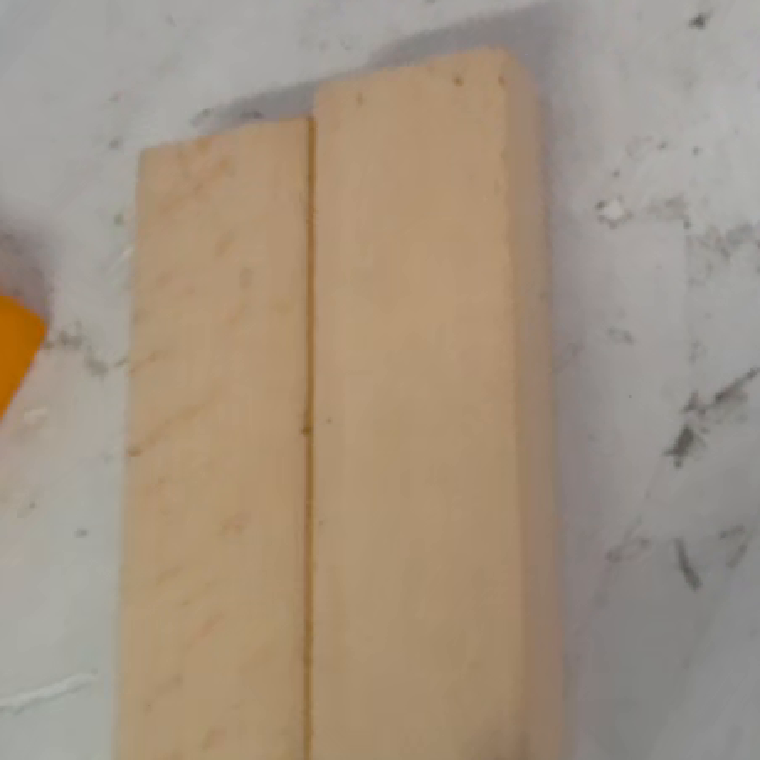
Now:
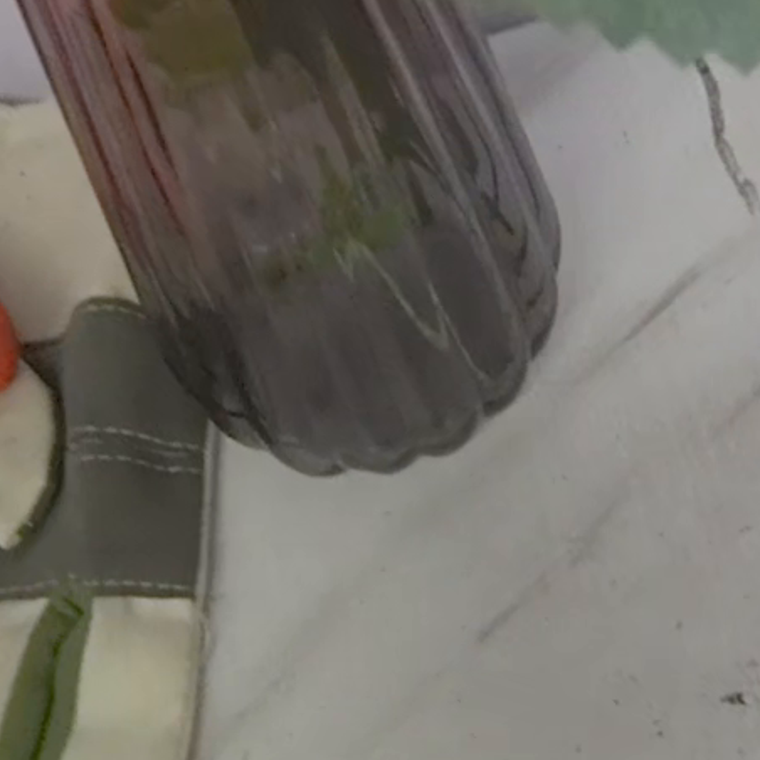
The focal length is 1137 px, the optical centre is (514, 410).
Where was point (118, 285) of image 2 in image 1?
out of view
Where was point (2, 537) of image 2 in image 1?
out of view
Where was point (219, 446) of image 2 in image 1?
out of view
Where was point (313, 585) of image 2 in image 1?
out of view
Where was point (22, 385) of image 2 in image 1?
out of view
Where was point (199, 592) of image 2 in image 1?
out of view
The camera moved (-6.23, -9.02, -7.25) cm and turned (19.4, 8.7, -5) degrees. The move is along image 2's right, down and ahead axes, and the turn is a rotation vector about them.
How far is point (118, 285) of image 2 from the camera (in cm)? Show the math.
Same point in image 1: out of view, so can't triangulate
Depth ≈ 30.6 cm
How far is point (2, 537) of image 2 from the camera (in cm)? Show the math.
Same point in image 1: out of view, so can't triangulate
Depth ≈ 28.0 cm
